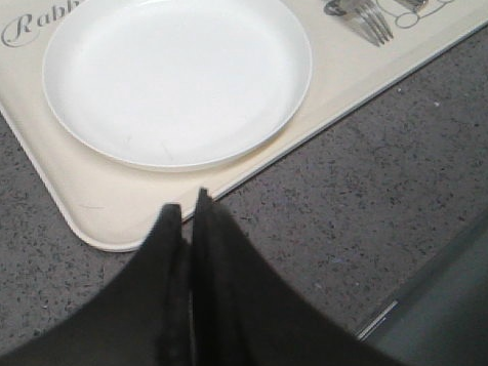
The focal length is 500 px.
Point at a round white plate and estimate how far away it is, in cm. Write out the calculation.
Position in the image: (176, 70)
Opposite edges: (43, 70), (311, 70)
Span in the image = 311 − 43 = 268 px
Actual span ≈ 18.1 cm
Depth = focal length × actual span ÷ span in the image = 500 × 18.1 ÷ 268 = 33.8 cm
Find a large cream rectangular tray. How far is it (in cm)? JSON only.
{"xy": [3, 22], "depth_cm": 40.1}
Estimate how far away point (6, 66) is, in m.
0.373
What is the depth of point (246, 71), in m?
0.357
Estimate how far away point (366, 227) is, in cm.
28.7
